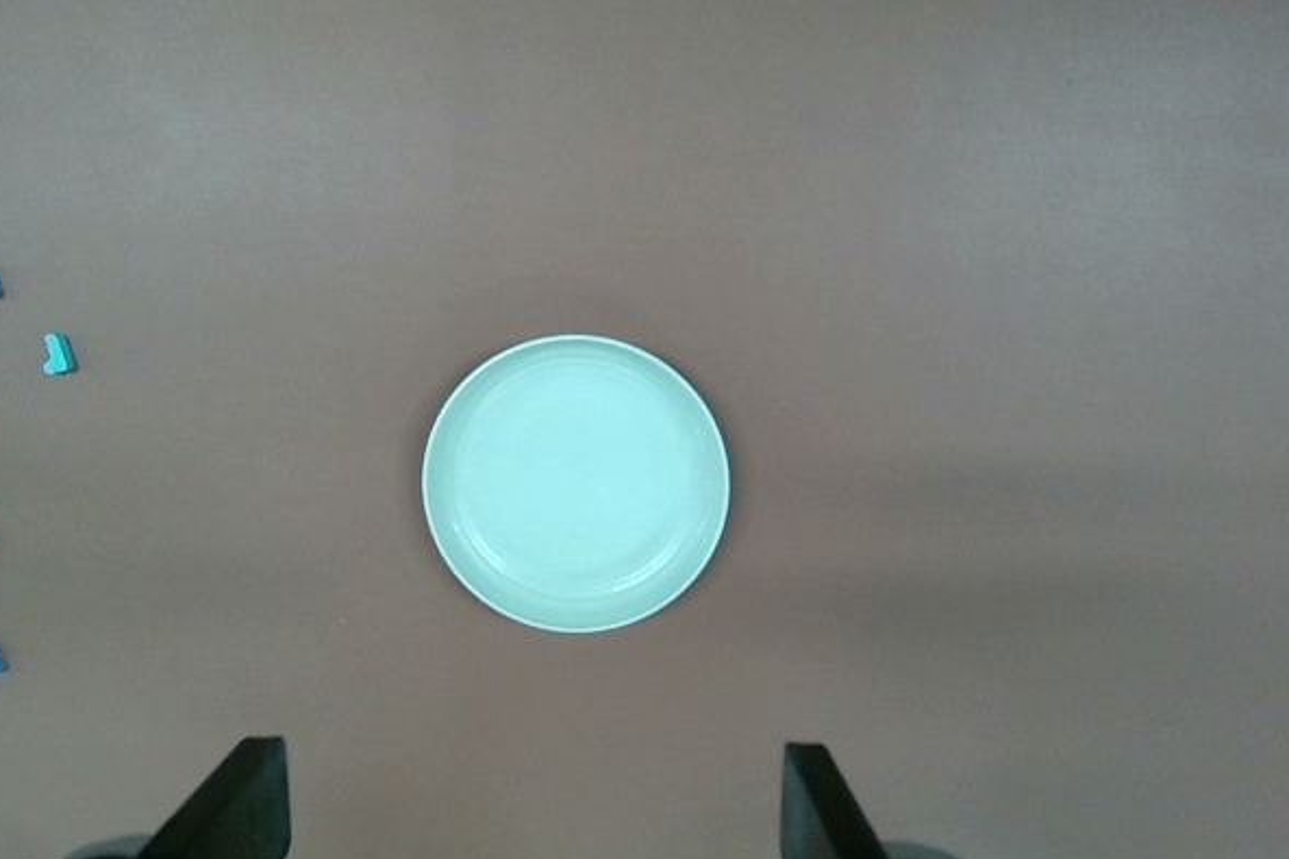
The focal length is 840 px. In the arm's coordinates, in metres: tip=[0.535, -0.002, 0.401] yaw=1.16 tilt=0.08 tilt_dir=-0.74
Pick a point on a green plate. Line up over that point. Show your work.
Green plate: at (577, 462)
Where the gripper would land: (591, 431)
Offset right in the image ≈ -0.011 m
Offset up in the image ≈ -0.021 m
Image right, in the arm's axes = (cos(yaw), sin(yaw)) = (cos(1.16), sin(1.16)) = (0.399, 0.917)
Image up, in the arm's axes = (-sin(yaw), cos(yaw)) = (-0.917, 0.399)
Move = offset right × image right + offset up × image up = -0.011 × (0.399, 0.917) + (-0.021) × (-0.917, 0.399) = (0.015, -0.018) m
Goal = tip + move = (0.535, -0.002) + (0.015, -0.018) = (0.550, -0.020) m
Length of the move = √(0.015² + (-0.018)²) = 0.023 m
Already lined up (within 0.02 m)? 0.023 ≥ 0.02, so no
